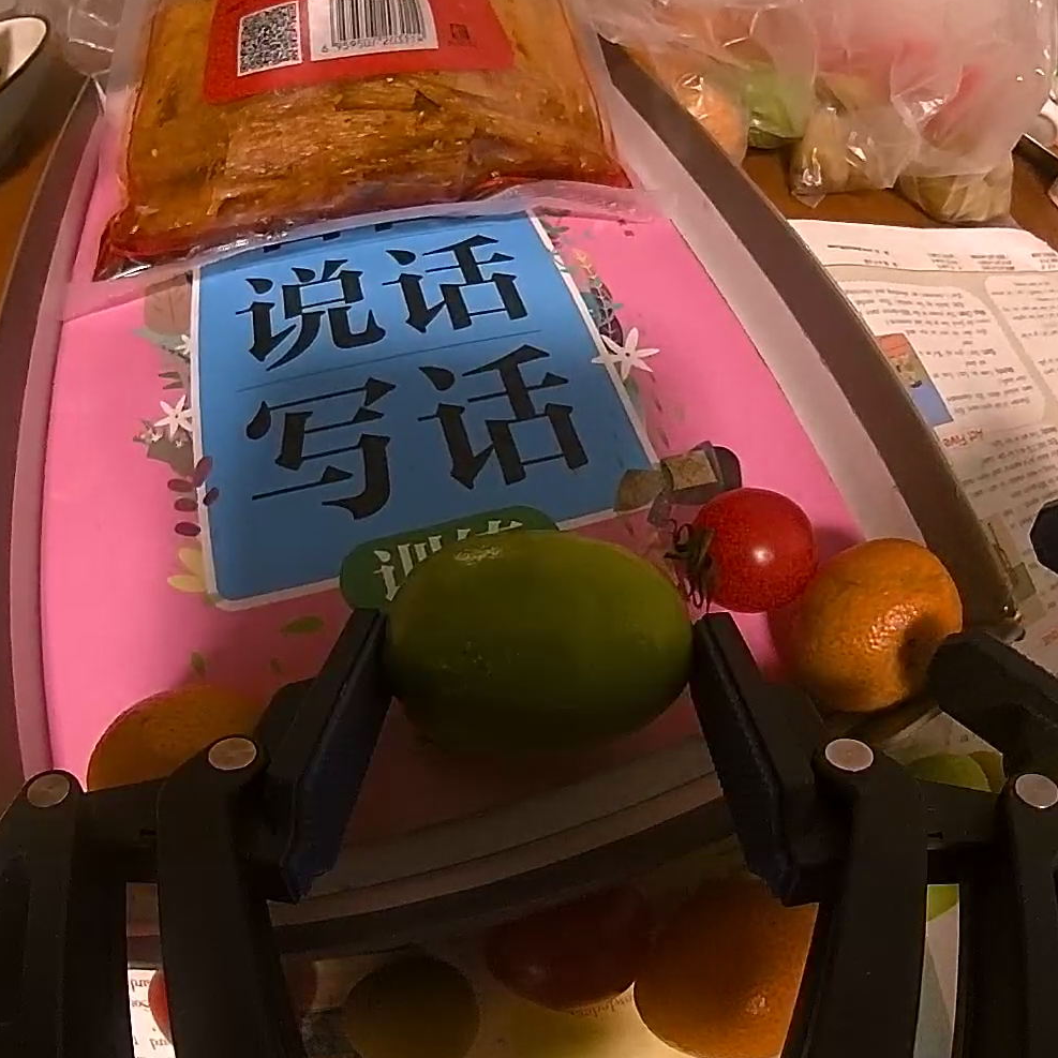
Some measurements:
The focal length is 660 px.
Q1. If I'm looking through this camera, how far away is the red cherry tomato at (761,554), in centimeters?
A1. 13.4 cm

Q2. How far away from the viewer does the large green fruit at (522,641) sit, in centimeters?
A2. 9.9 cm

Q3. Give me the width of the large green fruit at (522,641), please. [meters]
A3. 0.050 m

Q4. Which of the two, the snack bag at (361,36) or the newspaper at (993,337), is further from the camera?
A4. the newspaper

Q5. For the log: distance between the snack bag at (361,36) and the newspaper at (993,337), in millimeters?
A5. 273 mm

